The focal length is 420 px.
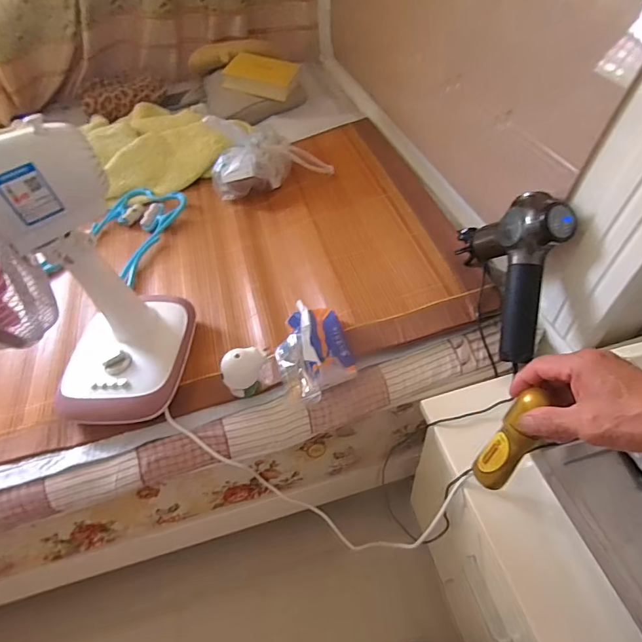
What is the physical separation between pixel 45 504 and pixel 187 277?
0.484m

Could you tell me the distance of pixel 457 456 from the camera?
56.5 centimetres

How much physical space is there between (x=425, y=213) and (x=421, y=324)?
30.7 cm

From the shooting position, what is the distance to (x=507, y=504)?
52.5 centimetres

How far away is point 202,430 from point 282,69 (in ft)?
4.013

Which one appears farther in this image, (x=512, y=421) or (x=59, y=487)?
(x=59, y=487)

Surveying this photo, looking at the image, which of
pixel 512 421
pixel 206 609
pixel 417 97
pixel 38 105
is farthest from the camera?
pixel 38 105

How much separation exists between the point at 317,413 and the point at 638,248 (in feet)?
1.652

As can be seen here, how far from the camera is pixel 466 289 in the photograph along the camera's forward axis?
76.8cm

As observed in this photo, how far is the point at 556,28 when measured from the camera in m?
0.626

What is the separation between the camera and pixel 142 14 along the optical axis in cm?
150.1

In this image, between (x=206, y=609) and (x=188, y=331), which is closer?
(x=188, y=331)

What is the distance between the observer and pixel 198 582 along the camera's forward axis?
138.3 cm

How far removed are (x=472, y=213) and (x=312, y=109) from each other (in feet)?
2.548

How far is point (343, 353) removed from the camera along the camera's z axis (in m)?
0.700

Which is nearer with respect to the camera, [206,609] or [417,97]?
[417,97]

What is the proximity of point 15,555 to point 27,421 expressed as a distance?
0.236 m

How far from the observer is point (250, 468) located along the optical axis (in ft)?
2.414

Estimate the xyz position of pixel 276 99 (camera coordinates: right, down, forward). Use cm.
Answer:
(-14.1, -69.8, 131.7)

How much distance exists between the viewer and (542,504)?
20.55 inches

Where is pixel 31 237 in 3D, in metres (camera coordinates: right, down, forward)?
(-0.360, -0.104, 0.520)

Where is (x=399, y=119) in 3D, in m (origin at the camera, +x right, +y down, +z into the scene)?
(0.210, -0.541, 1.123)

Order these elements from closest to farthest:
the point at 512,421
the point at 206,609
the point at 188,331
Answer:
the point at 512,421 → the point at 188,331 → the point at 206,609
